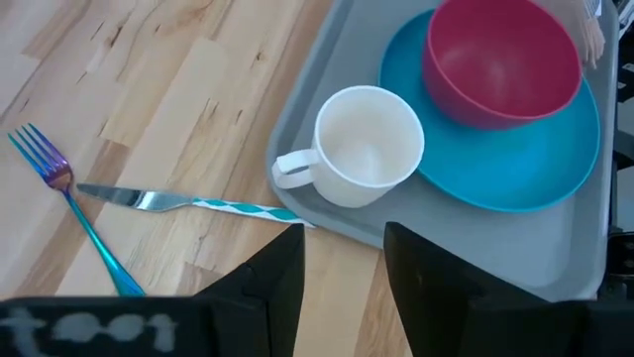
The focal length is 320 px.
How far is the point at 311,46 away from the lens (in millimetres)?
376

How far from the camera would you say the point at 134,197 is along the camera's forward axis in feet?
0.986

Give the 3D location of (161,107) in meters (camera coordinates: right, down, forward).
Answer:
(-0.164, -0.077, 0.332)

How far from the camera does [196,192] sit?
311mm

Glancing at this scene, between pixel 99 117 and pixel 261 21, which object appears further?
pixel 261 21

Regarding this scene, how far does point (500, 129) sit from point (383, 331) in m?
0.220

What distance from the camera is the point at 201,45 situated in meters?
0.360

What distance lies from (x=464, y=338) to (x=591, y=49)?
20.10 inches

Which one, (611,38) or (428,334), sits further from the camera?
(611,38)

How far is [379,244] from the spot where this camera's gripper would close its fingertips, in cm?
19.9

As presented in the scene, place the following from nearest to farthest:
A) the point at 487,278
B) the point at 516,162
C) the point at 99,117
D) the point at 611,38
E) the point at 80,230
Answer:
the point at 487,278
the point at 80,230
the point at 99,117
the point at 516,162
the point at 611,38

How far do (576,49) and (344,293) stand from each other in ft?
1.060

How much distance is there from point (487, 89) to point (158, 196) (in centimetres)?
36.8

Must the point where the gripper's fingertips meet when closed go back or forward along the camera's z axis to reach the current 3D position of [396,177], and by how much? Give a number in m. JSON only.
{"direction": "forward", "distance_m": 0.150}

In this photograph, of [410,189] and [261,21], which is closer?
[410,189]

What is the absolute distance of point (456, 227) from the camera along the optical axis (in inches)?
12.96

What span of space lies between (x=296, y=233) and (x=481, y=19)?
36.1cm

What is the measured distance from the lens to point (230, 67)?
356mm

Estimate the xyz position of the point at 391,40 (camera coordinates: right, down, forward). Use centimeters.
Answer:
(7.9, -15.4, 34.7)

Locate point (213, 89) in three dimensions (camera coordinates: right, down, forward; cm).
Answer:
(-11.4, -9.9, 34.5)

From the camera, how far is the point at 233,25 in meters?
0.373

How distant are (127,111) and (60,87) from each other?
7.2 cm

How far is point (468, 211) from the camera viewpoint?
1.102ft

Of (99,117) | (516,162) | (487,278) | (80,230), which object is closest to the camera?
(487,278)

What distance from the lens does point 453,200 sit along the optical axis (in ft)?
1.108

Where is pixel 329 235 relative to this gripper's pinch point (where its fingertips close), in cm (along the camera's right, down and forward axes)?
(0.0, 3.3, 20.4)

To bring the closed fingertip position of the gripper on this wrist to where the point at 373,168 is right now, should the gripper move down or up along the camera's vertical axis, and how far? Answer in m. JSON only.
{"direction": "up", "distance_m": 0.032}
